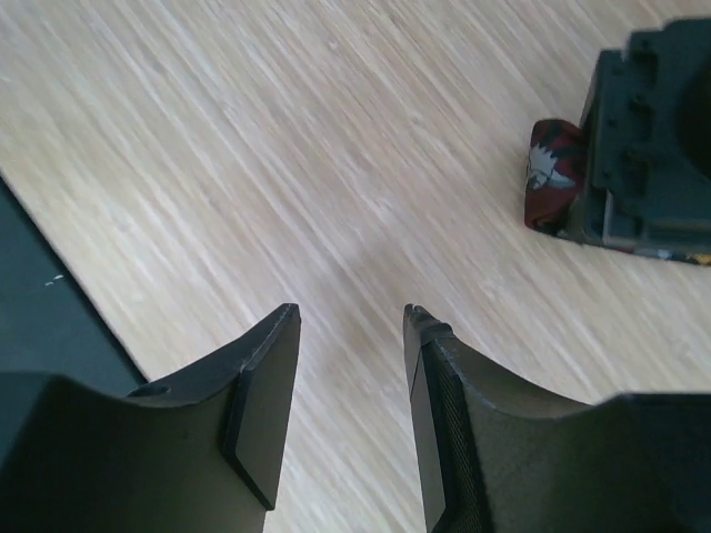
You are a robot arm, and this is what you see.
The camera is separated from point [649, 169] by 14.3 cm.
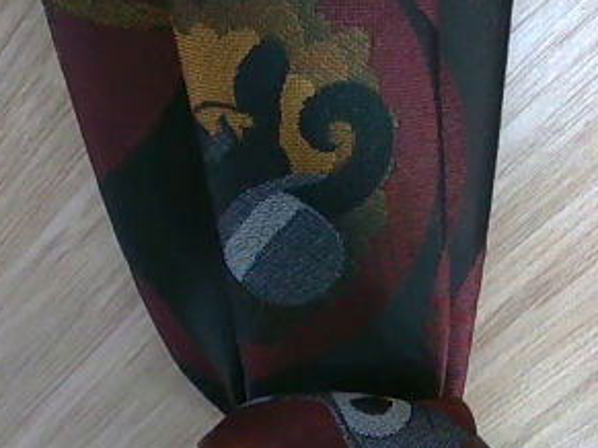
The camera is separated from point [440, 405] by 11.9 cm.
